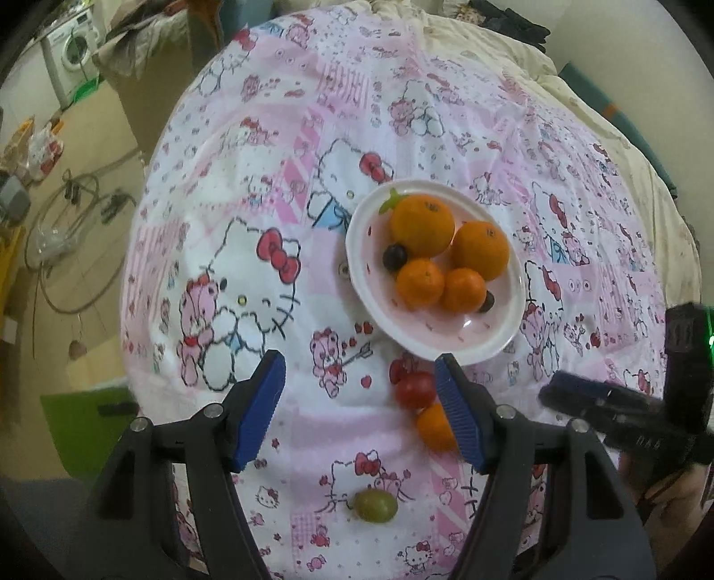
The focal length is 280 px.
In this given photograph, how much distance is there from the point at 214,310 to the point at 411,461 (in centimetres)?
19.6

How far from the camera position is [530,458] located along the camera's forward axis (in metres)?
0.051

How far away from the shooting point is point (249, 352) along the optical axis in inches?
7.20

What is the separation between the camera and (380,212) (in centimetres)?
26.2

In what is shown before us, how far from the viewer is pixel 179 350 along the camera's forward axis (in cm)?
17.4

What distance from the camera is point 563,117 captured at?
585mm

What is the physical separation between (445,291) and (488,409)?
6.76 inches

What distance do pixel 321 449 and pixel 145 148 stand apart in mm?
954

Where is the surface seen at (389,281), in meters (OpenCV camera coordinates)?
(0.028, -0.005, 0.250)

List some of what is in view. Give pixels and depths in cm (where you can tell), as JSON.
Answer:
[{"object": "pink patterned cloth", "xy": [277, 214], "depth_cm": 22.5}, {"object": "green grape", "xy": [376, 505], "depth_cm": 15.0}, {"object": "cream quilt", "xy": [680, 256]}, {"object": "white plate", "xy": [504, 330], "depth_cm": 24.1}, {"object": "washing machine", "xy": [74, 43]}, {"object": "red tomato", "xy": [414, 389], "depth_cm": 19.9}]

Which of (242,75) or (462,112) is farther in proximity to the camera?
(462,112)

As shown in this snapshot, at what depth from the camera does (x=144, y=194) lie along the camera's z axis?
0.734ft

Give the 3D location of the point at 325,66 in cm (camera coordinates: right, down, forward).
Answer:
(-5.1, -34.1, 32.5)

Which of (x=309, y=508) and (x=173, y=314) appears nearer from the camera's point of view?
(x=309, y=508)

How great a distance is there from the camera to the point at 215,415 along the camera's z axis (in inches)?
2.77

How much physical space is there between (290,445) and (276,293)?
0.115 metres

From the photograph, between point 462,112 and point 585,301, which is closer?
point 585,301

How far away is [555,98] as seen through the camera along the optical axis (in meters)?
0.690
